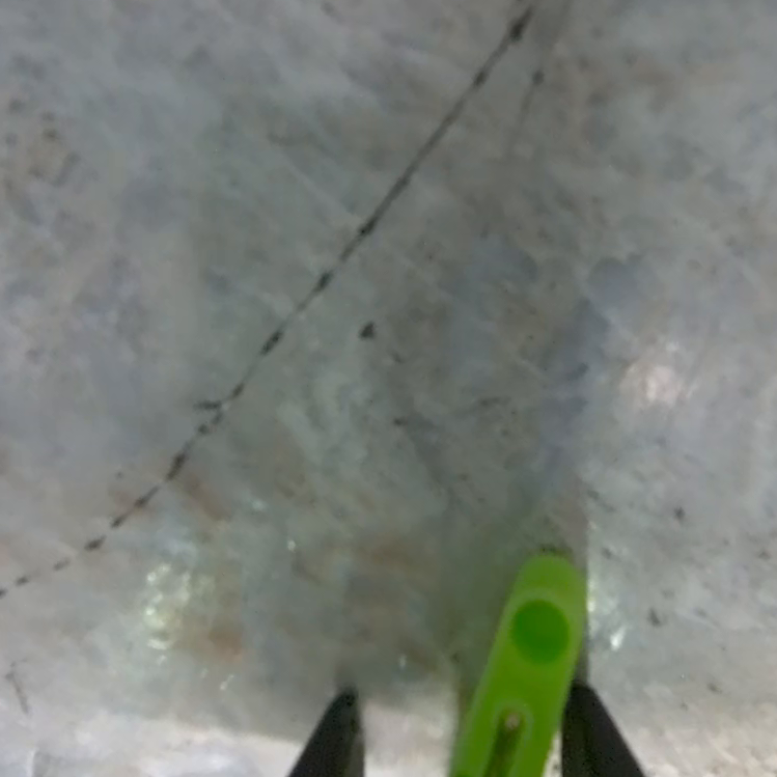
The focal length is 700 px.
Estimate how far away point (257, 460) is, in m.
0.077
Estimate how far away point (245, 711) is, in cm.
9.5
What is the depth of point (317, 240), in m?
0.066
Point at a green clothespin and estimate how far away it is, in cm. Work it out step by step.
Location: (511, 720)
Opposite edges: (458, 735), (547, 763)
Apparent span = sqrt((547 - 458)^2 + (763 - 735)^2) = 93 px
True span: about 1.1 cm
Depth = focal length * true span / apparent span = 700 * 1.1 / 93 = 8.3 cm
